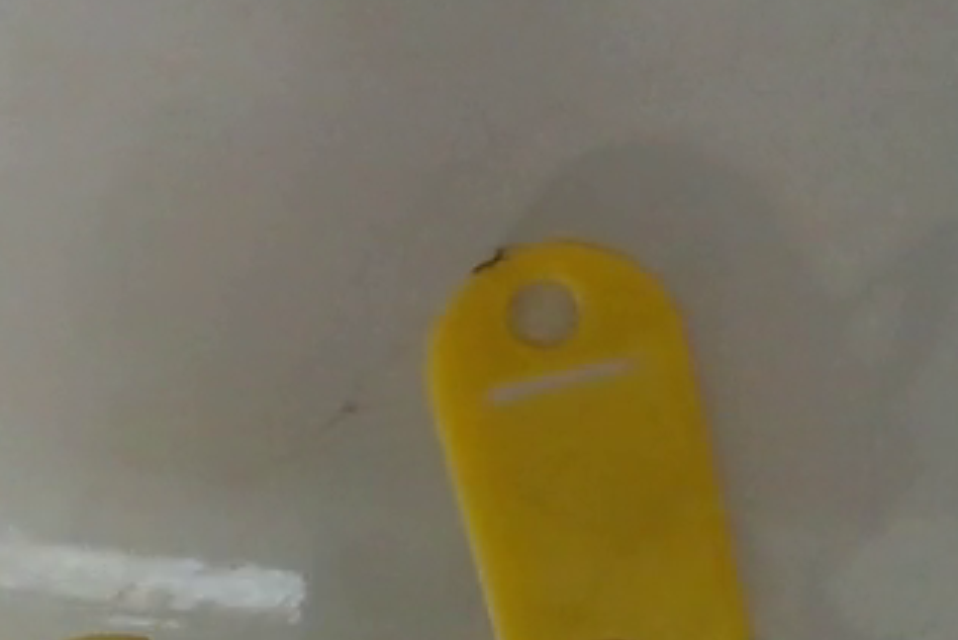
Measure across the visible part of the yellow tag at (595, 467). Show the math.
True span: about 2.2 cm
Endpoints: (460, 498), (711, 442)
Span in pixels = sqrt((711 - 460)^2 + (498 - 442)^2) = 257 px
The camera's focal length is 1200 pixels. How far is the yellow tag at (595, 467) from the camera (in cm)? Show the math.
Depth = focal length * true span / span in pixels = 1200 * 2.2 / 257 = 10.3 cm
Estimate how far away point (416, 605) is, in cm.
11.2
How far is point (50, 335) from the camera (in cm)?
10.6
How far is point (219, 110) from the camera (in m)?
0.099
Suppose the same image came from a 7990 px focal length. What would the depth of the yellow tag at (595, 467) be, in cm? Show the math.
Depth = focal length * true span / span in pixels = 7990 * 2.2 / 257 = 68.4 cm
